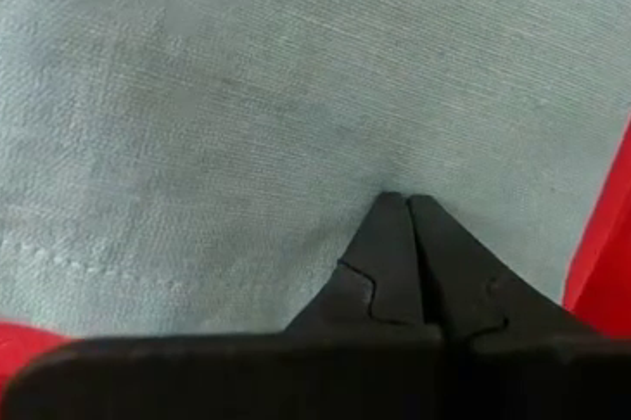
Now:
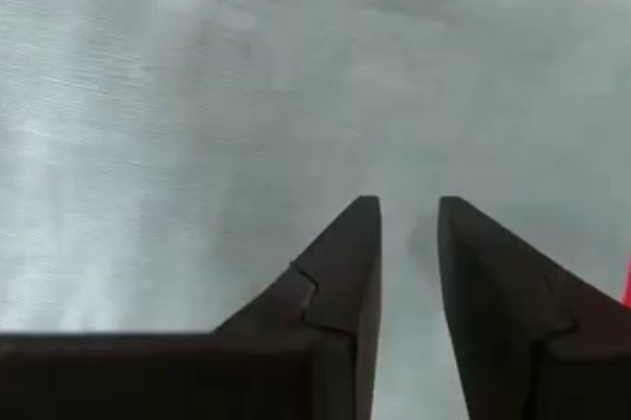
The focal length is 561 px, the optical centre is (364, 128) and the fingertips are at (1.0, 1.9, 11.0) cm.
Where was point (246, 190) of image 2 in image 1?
[179, 27]
